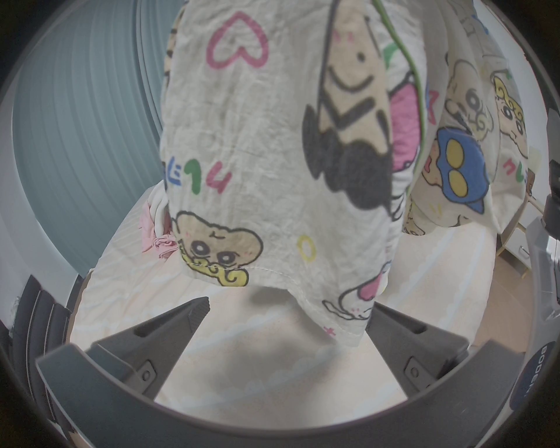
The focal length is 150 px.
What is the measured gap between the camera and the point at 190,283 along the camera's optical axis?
0.772ft

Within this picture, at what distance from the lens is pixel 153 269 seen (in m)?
0.27

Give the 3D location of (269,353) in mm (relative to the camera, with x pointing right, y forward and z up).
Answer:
(-12, 143, -152)

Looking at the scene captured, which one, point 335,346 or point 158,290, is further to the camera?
point 158,290

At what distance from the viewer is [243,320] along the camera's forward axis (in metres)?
0.18

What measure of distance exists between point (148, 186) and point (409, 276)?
161.2cm

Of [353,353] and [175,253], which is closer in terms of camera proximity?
[353,353]

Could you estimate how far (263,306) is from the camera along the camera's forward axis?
0.636 feet

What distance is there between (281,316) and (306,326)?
0.04m

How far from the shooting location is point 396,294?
0.17 meters

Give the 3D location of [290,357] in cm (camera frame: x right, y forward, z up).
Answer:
(1.3, 13.7, -15.1)

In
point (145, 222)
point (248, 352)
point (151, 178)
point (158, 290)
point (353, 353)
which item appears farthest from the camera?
point (151, 178)

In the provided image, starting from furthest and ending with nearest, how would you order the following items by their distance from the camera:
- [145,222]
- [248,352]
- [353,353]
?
[145,222], [248,352], [353,353]

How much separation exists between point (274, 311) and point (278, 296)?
0.076 feet

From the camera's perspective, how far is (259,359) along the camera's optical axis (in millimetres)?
139

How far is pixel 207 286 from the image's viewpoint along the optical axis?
0.748 ft

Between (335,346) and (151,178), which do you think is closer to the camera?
(335,346)

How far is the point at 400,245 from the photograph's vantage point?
227 millimetres

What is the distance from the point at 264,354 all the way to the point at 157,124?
4.854 ft

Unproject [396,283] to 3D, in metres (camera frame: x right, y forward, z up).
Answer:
(0.172, 0.178, -0.086)

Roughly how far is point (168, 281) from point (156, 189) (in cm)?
23.4

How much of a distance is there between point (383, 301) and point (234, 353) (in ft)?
0.67

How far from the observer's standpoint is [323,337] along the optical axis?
0.490 ft
